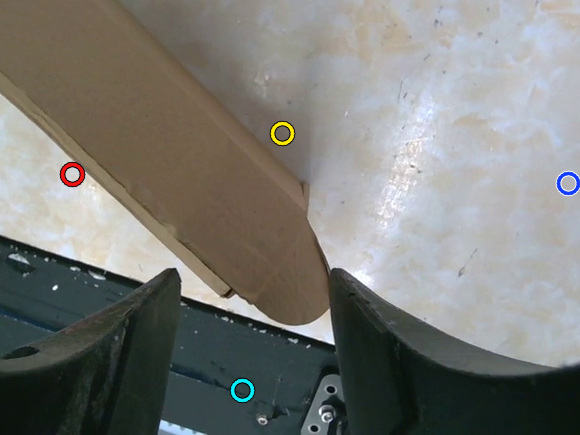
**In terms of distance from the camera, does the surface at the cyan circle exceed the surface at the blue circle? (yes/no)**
Yes.

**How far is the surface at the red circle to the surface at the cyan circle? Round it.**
21 cm.

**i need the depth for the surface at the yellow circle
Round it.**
25 cm.

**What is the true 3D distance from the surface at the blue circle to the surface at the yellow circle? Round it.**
18 cm.

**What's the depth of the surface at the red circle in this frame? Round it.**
27 cm.

